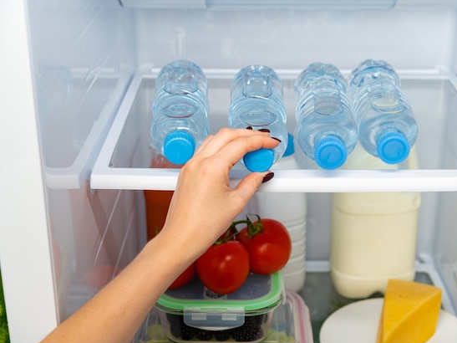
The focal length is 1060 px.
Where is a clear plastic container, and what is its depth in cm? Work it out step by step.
Location: (324, 115)
Edge pixels: (317, 63), (332, 168)
Apparent span = √((332 - 317)² + (168 - 63)²) = 106 px
True span ≈ 12.1 cm
Depth = focal length · true span / apparent span = 1060 · 12.1 / 106 = 121.0 cm
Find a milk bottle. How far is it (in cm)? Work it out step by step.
Location: (372, 232)
Edge pixels: (363, 296), (383, 162)
Apparent span = √((383 - 363)² + (296 - 162)²) = 135 px
True span ≈ 18.6 cm
Depth = focal length · true span / apparent span = 1060 · 18.6 / 135 = 146.0 cm
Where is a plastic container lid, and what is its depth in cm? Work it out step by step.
Location: (223, 305)
Edge pixels: (159, 309), (283, 294)
Apparent span = √((283 - 159)² + (309 - 294)²) = 125 px
True span ≈ 15.2 cm
Depth = focal length · true span / apparent span = 1060 · 15.2 / 125 = 128.9 cm
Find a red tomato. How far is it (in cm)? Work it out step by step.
Location: (266, 245)
Edge pixels: (256, 222), (276, 271)
Apparent span = √((276 - 256)² + (271 - 222)²) = 53 px
True span ≈ 6.7 cm
Depth = focal length · true span / apparent span = 1060 · 6.7 / 53 = 134.0 cm
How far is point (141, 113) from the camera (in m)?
1.477
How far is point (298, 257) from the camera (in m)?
1.511
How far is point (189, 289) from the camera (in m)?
1.327
